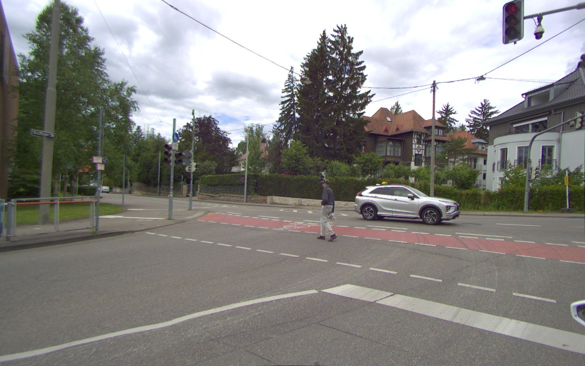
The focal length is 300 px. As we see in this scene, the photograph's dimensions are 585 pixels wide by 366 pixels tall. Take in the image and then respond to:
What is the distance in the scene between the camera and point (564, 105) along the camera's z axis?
29.4 metres

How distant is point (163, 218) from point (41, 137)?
192 inches

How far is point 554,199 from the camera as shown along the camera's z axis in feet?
74.9

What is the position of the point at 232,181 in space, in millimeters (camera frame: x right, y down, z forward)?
(-7707, -485, 36907)

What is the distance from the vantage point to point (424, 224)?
11697 millimetres

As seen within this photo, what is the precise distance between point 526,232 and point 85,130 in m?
22.9

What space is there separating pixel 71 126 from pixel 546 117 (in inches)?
1639

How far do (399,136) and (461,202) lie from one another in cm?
2946

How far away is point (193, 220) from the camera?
1259 centimetres

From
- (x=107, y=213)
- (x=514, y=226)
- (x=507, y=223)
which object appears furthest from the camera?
(x=107, y=213)

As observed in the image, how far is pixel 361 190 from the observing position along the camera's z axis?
14479 mm

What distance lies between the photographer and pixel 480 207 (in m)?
23.5

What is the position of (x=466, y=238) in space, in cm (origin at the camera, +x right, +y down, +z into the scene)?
(490, 146, 859)

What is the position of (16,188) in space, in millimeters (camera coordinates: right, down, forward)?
(-21417, 228, 23114)

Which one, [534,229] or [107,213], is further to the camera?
[107,213]

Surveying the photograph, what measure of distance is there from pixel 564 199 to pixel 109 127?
3277cm

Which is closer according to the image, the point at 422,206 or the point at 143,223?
the point at 143,223

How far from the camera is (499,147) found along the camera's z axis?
1325 inches

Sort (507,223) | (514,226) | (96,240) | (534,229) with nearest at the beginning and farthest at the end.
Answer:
(96,240), (534,229), (514,226), (507,223)

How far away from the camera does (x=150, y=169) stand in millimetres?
61532

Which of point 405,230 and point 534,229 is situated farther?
point 534,229

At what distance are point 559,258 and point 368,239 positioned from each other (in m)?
3.99

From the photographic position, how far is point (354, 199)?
14406 millimetres
